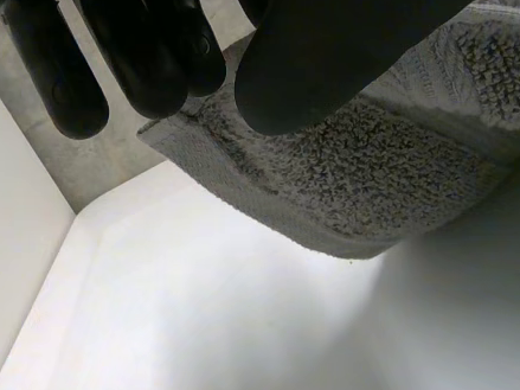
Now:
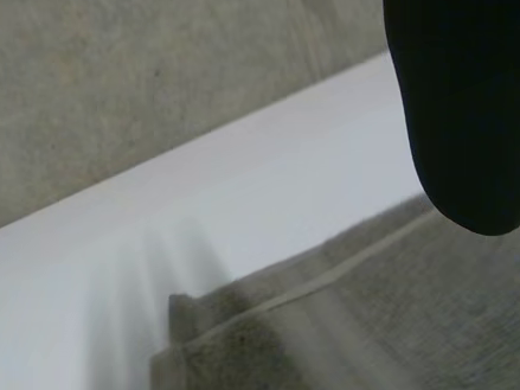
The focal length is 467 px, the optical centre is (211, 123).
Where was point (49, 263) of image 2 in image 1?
[178, 197]
